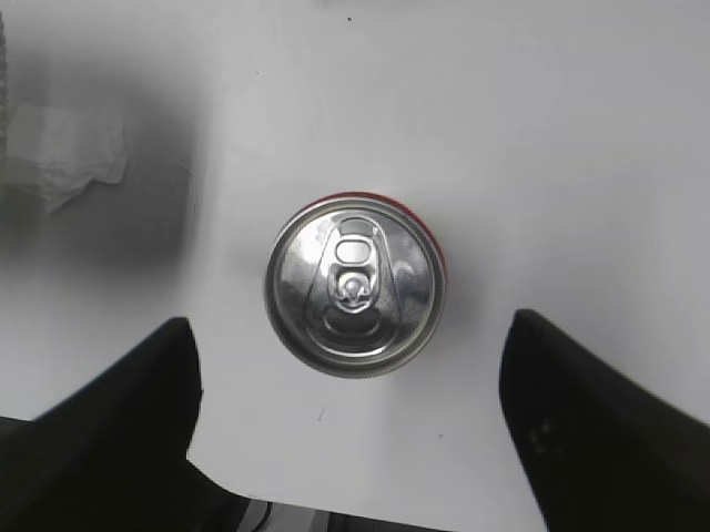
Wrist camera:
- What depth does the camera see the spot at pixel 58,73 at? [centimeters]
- 33 cm
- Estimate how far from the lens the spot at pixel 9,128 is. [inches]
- 13 in
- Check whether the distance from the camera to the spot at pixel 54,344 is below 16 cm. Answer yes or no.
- No
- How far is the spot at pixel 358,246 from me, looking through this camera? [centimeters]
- 17 cm
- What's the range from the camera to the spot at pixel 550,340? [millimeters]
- 105 mm
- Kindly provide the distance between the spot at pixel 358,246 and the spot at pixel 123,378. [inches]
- 4 in
